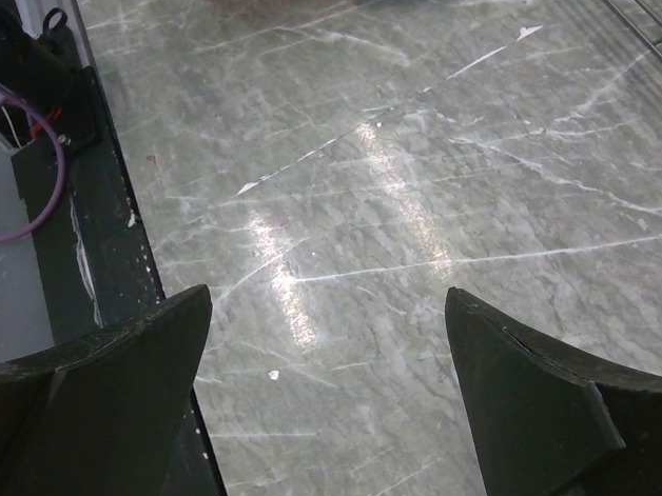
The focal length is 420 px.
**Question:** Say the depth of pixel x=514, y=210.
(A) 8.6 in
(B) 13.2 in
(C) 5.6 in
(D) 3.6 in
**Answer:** B

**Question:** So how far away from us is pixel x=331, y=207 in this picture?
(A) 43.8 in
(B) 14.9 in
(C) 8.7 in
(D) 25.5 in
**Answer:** B

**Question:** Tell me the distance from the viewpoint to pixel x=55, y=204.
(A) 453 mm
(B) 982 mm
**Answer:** A

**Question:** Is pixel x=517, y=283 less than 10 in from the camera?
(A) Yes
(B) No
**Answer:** B

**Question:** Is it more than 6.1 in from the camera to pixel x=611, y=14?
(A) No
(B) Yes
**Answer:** B

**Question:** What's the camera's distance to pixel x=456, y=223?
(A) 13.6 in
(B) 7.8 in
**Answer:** A

